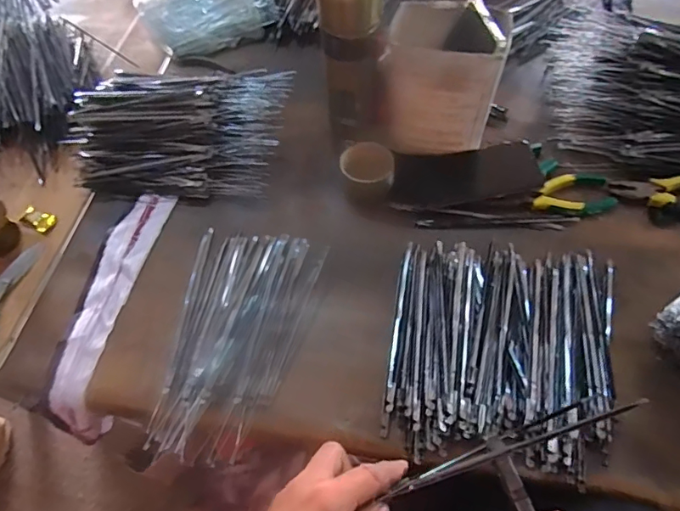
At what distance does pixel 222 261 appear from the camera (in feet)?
1.895

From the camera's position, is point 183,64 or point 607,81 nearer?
point 607,81

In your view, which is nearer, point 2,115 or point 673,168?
point 673,168

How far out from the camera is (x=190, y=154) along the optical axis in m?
0.624

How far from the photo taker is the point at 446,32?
0.571 metres

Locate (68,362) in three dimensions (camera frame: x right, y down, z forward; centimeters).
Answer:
(-29.1, 11.4, 52.8)

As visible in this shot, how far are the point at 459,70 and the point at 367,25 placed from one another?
11.0 cm

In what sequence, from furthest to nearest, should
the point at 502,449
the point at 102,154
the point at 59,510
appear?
the point at 59,510, the point at 102,154, the point at 502,449

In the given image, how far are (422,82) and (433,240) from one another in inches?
6.87

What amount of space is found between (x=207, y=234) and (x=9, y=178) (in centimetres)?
33.9

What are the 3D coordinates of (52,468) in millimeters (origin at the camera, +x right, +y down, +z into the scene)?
(-655, 486, 1118)

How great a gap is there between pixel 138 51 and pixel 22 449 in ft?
3.054

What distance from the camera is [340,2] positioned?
46.9 centimetres

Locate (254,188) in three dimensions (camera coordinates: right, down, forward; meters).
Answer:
(-0.110, -0.086, 0.635)

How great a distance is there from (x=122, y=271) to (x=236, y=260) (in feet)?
0.453

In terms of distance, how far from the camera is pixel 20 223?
648 millimetres

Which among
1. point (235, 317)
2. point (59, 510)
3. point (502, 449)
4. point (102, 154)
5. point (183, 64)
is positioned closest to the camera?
point (502, 449)

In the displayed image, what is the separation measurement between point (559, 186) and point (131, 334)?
0.536 meters

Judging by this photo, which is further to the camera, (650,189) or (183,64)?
(183,64)

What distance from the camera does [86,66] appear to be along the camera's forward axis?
2.614 ft

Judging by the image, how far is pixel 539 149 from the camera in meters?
0.627

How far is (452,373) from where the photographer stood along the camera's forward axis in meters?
0.470

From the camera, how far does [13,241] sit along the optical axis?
2.125 feet
